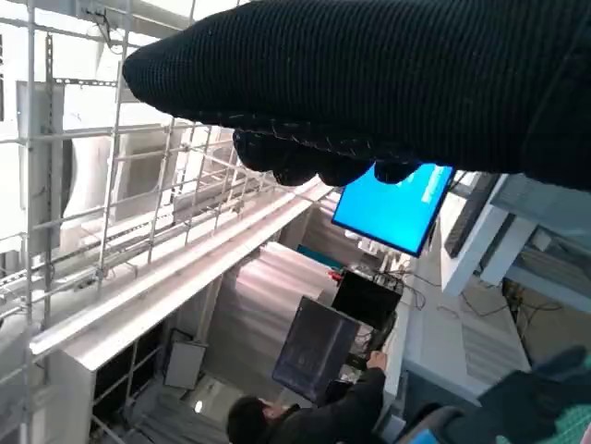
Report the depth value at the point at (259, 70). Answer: Roughly 2.7in.
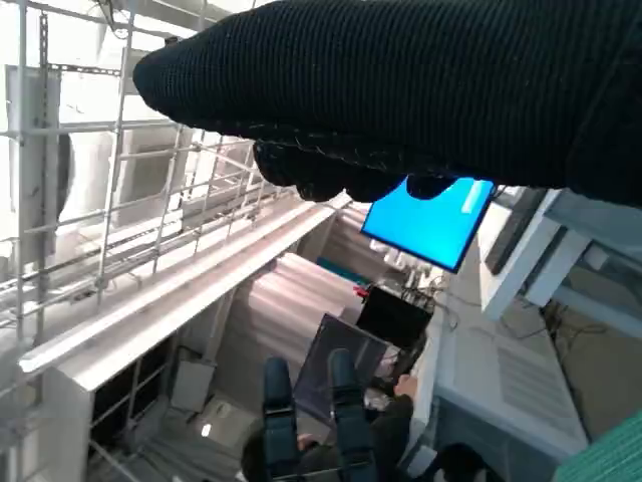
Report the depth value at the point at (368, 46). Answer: Roughly 2.3in.
